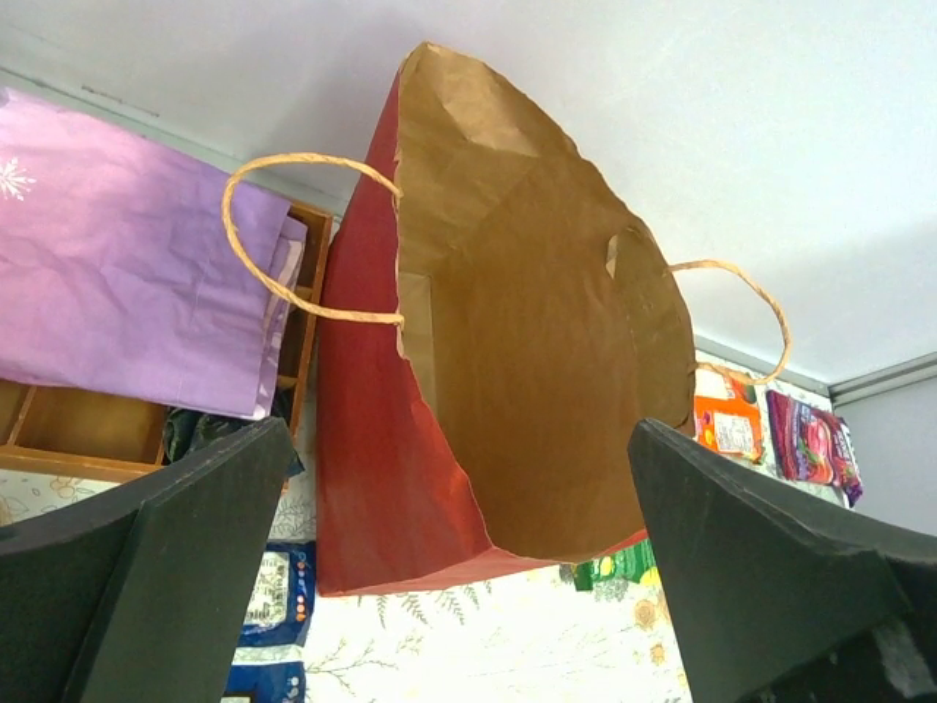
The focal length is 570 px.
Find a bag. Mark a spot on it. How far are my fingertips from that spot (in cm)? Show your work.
Where the fingertips would meet: at (458, 431), depth ≈ 14.9 cm
Bag: at (476, 423), depth ≈ 52.1 cm
Forward = object depth − fingertip depth = 52.1 − 14.9 = 37.2 cm
Right of the fingertips ≈ 0.7 cm
Down from the fingertips ≈ 4.0 cm
Total distance = √(forward² + right² + down²) = √(37.2² + 0.7² + 4.0²) = 37.4 cm
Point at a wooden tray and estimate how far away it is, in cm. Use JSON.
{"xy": [76, 432], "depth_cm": 40.8}
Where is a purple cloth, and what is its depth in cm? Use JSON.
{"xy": [128, 299], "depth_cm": 36.9}
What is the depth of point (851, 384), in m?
0.925
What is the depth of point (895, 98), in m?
0.457
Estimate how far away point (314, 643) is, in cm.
43.5
